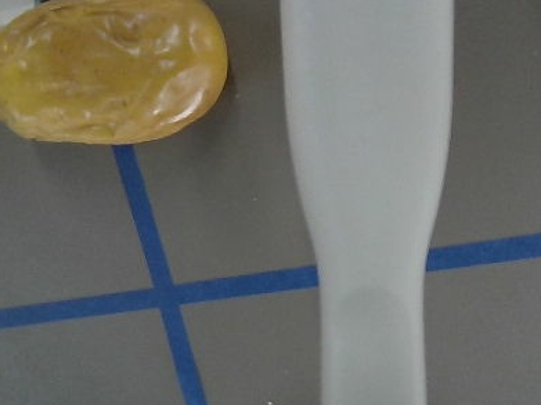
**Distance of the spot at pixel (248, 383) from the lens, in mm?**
It's roughly 306 mm from the lens.

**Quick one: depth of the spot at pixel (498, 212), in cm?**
I'd estimate 25.3 cm.

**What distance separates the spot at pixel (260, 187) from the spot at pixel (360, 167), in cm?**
Approximately 15.9 cm.

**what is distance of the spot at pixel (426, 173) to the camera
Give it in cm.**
About 11.9 cm.

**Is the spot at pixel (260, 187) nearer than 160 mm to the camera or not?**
No.

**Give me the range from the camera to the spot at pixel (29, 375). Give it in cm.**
Somewhere near 33.7 cm.

